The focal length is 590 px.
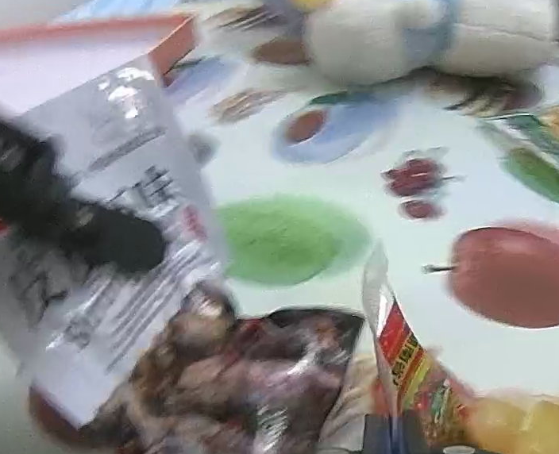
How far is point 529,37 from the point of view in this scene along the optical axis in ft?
1.465

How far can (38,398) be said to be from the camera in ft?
0.885

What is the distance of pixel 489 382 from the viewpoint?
253 mm

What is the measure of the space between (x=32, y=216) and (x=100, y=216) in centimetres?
3.2

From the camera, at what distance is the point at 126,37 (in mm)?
621

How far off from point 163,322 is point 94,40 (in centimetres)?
52.4

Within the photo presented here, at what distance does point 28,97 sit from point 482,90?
43.4 centimetres

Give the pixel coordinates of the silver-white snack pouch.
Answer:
[115, 279]

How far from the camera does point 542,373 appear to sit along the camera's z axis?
0.254 metres

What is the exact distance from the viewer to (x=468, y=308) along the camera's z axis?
29.2 cm

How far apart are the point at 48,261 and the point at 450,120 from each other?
355mm

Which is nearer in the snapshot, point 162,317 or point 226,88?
point 162,317

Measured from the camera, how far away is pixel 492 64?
1.531 ft

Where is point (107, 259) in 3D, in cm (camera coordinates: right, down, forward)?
(-5.5, 0.9, 18.3)

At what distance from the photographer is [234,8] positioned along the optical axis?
697 millimetres

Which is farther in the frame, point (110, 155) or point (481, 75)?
point (481, 75)

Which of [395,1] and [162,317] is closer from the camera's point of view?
[162,317]

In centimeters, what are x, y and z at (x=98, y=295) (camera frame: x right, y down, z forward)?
(-6.1, 2.1, 18.8)
